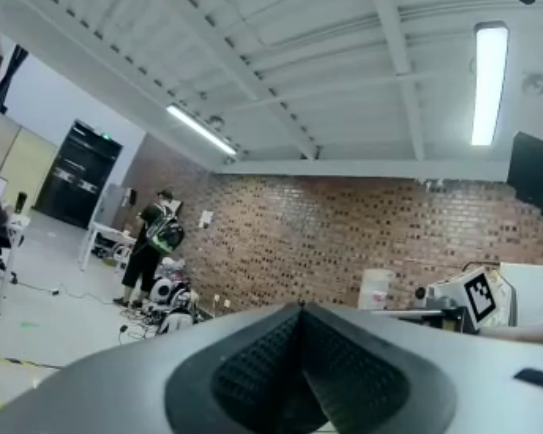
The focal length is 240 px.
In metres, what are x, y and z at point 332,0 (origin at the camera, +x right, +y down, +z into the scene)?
(0.405, -1.532, 1.251)

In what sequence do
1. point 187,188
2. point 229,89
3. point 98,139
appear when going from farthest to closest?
point 98,139
point 187,188
point 229,89

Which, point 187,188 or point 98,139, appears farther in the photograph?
point 98,139

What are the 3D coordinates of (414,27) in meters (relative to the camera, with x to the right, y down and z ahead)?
(1.022, -1.358, 1.216)

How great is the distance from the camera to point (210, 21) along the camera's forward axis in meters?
1.731

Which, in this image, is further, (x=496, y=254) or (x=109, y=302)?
(x=109, y=302)

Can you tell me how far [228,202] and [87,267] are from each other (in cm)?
281.3

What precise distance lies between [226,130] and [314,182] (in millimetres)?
1714

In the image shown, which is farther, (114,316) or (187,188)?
(187,188)

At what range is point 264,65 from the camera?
6.959 feet

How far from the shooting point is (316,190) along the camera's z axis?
3.271 m

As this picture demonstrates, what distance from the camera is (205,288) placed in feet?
12.789

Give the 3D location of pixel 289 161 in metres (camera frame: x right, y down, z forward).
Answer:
(0.284, -0.879, 3.716)

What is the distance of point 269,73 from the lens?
2.224 meters

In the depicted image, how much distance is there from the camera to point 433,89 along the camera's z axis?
1686mm

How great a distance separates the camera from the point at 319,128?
2.943m

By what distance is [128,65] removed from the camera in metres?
2.610

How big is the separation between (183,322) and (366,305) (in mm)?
1793

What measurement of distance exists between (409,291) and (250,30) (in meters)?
2.963

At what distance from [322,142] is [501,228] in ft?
8.079

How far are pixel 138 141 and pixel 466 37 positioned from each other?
30.458 ft

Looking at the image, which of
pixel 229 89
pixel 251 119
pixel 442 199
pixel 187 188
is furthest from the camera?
pixel 187 188

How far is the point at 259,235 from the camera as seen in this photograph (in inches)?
141.86
